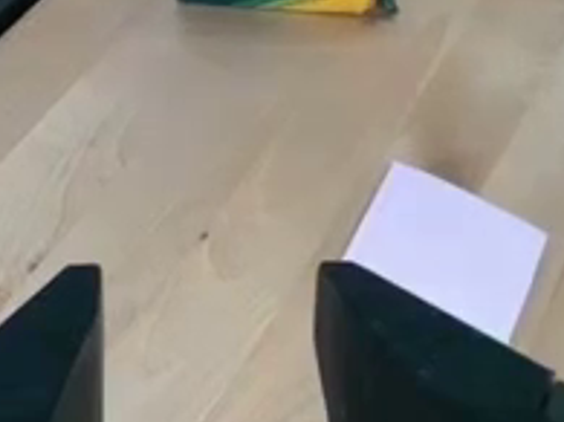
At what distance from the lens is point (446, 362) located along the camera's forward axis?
0.276ft

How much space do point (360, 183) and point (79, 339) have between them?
1.219 ft

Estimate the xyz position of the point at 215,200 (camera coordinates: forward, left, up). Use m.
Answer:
(0.431, 0.032, 0.005)

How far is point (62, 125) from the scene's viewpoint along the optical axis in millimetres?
437

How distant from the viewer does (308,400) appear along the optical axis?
1.279 feet

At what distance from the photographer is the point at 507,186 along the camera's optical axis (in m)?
0.464

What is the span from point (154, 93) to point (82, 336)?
1.253ft

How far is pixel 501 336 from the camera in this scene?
1.371ft

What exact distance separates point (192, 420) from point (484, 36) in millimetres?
264

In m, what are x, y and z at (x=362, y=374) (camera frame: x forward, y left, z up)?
(0.098, -0.008, -0.016)

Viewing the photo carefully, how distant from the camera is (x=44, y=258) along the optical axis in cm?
39.9

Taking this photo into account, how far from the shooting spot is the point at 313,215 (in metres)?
0.435

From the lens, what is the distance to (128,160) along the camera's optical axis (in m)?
0.434

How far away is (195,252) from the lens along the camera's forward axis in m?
0.415

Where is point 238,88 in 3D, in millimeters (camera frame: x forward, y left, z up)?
(466, 23, 62)
